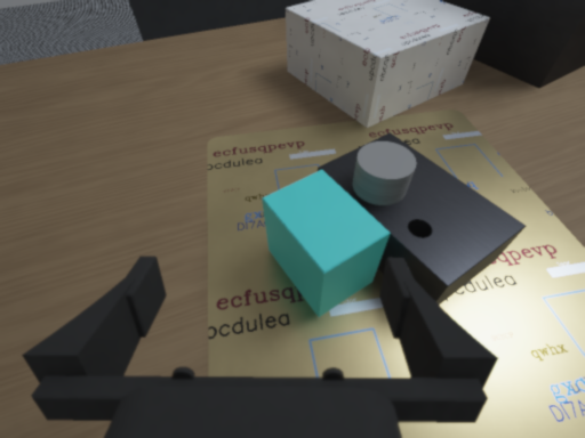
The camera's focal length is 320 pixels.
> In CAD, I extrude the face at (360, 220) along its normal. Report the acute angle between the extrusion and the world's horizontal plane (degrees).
90 degrees
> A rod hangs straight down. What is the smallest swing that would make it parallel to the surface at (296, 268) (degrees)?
0 degrees
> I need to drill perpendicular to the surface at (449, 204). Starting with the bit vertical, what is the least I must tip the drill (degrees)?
0 degrees
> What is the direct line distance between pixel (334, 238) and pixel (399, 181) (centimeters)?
6.4 cm
